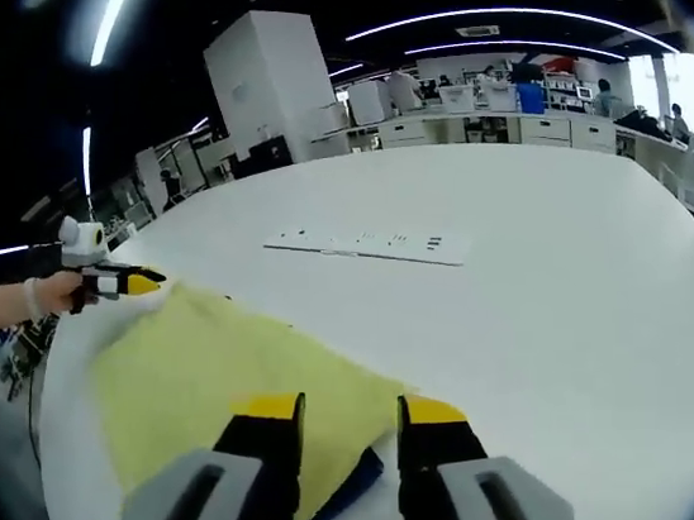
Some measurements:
Q: Let me know whether point (300, 120) is farther from the camera than 5 m. Reply YES or NO.
A: NO
Q: which of point (261, 294) and point (139, 189) does the camera see from farther away
A: point (139, 189)
Q: More than 0.39 m between the camera and point (143, 258)? Reply YES or NO.
A: YES
Q: Point (456, 325) and point (220, 110): which is further from the camera?
A: point (220, 110)
Q: How far would I have to move to get from point (300, 120) to point (220, 110) in a straight line? [m] A rough figure will do.
A: approx. 1.14 m
Q: How far off is point (511, 330) from whoever took this picture? [m] A rough figure will do.
A: approx. 0.16 m
